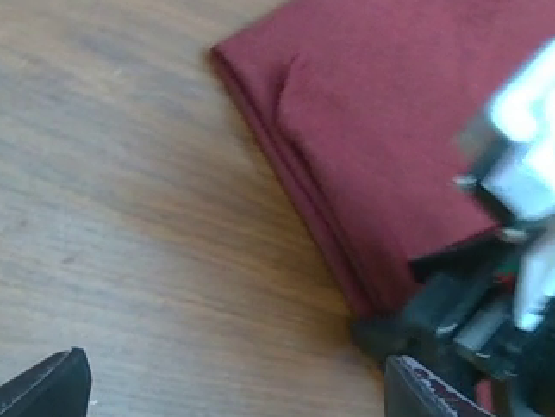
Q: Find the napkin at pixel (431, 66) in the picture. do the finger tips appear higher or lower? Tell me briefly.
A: The finger tips are lower in the picture.
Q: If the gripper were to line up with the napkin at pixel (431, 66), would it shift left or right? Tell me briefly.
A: Right.
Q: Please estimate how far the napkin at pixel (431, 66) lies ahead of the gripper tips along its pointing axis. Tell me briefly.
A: That'd be 236 mm.
